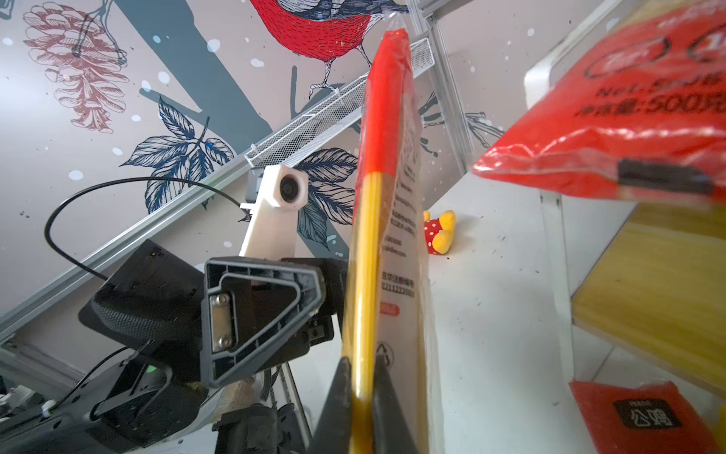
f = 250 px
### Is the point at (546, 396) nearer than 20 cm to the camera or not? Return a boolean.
false

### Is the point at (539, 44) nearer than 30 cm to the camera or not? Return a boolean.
false

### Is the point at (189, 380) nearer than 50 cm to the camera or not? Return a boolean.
true

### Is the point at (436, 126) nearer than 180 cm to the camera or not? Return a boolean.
true

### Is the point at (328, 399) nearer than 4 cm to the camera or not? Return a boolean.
false

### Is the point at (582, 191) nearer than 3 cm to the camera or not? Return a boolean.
false

